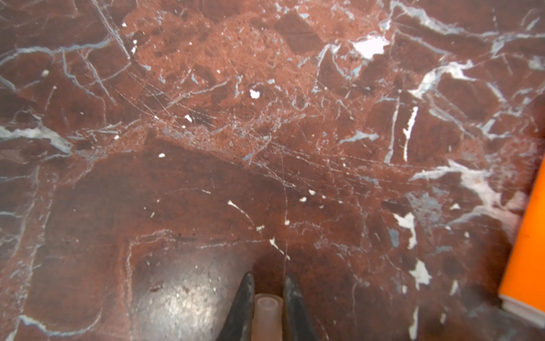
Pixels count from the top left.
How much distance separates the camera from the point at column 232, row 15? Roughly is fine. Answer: Close to 0.13 m.
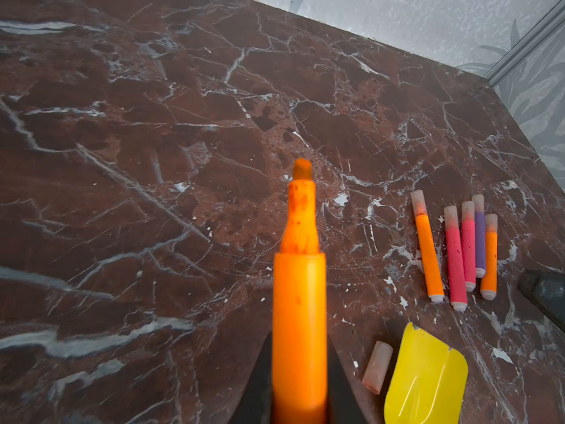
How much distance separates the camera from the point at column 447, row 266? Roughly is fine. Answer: Close to 0.28 m.
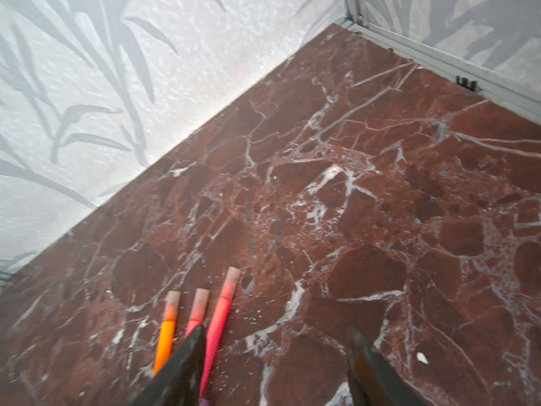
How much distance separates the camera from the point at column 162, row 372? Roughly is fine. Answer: Close to 0.07 m.
